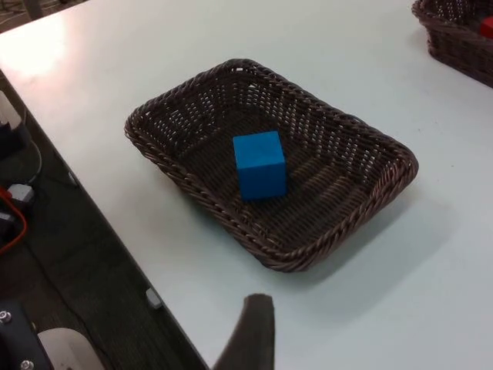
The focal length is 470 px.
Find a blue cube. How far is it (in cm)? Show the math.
Pixel: (261, 163)
Edge pixels: (256, 134), (266, 198)
Size in pixels = √((266 - 256)² + (198 - 134)²) = 65 px
Physical size ≈ 7.0 cm
Depth = focal length × physical size / size in pixels = 470 × 7.0 / 65 = 50.6 cm
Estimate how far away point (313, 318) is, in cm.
42.3
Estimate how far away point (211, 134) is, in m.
0.591
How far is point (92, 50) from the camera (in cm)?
76.9
